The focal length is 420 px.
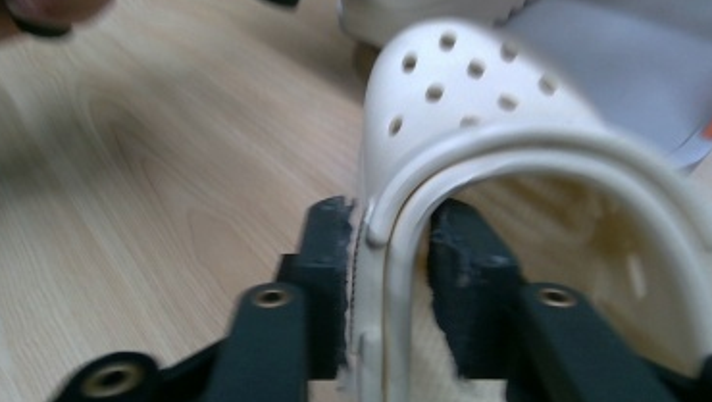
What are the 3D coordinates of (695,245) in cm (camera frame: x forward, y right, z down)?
(8.7, 7.1, 0.9)

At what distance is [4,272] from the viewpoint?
0.222 m

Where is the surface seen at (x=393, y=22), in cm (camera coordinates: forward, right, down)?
(22.4, 2.0, -9.5)

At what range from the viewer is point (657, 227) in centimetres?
8.8

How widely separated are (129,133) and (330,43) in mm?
147

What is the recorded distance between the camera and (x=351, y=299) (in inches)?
3.27

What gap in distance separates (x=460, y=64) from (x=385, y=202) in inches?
3.12

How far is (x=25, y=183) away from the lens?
0.855 ft

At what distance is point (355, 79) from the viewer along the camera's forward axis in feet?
0.877

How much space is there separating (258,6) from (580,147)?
0.316 meters

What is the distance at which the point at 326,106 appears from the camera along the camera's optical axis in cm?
25.7

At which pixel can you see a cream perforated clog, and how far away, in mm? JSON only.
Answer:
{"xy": [468, 85], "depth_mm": 132}

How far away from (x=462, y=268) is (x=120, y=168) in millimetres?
245

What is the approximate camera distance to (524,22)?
261mm

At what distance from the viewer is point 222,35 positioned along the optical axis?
0.323 metres

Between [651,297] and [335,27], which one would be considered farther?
[335,27]

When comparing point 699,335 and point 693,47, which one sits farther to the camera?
point 693,47

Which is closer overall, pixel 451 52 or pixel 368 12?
pixel 451 52
